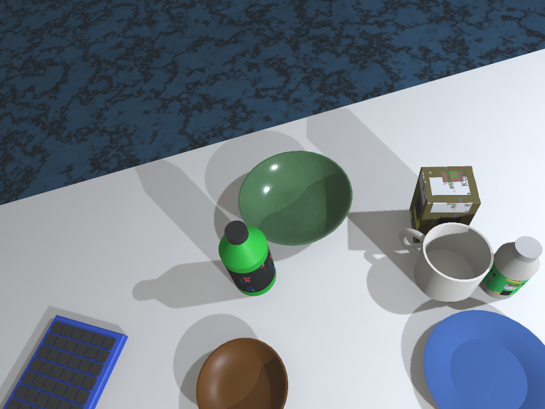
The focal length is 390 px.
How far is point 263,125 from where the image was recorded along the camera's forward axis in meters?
1.69

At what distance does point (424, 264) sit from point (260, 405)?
29.0cm

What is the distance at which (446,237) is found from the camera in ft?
1.89

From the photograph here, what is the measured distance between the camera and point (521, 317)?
1.774ft

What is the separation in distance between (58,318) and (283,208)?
1.327ft

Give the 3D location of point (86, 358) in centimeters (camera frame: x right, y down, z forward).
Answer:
(-27.5, 22.8, 57.9)

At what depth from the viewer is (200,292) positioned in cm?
62.7

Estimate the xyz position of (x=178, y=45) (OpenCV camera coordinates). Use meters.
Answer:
(-0.504, -0.856, 2.109)

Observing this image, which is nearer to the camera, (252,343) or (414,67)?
(252,343)

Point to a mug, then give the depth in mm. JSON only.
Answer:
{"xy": [452, 259], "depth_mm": 596}

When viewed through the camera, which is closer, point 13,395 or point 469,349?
point 469,349

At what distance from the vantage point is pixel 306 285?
610 mm

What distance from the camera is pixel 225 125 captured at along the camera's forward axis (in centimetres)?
171.9

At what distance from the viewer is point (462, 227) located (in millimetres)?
544

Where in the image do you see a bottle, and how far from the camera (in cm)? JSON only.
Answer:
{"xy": [512, 267], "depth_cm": 49.3}

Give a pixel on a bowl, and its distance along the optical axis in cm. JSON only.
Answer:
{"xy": [296, 198], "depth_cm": 69.8}

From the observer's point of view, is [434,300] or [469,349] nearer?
[469,349]

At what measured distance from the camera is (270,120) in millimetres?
1699

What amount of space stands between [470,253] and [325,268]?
213 millimetres

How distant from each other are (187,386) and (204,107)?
4.761 feet
